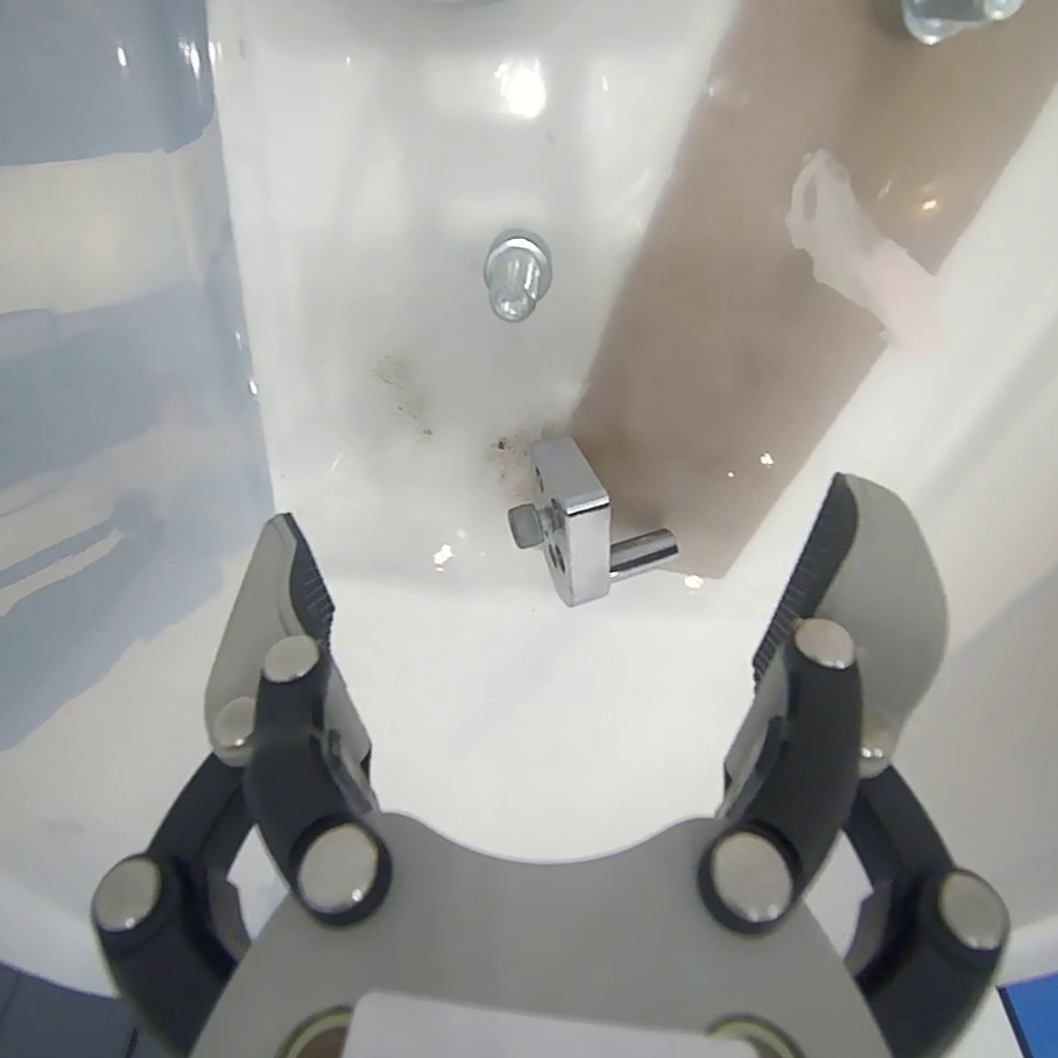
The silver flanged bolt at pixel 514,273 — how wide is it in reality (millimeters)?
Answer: Probably around 13 millimeters.
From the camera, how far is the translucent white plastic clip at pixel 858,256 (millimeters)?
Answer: 109 millimeters, roughly.
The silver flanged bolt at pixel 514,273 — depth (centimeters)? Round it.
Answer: I'd say 11 centimeters.
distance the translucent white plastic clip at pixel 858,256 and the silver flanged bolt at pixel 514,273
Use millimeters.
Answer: Estimated: 68 millimeters.
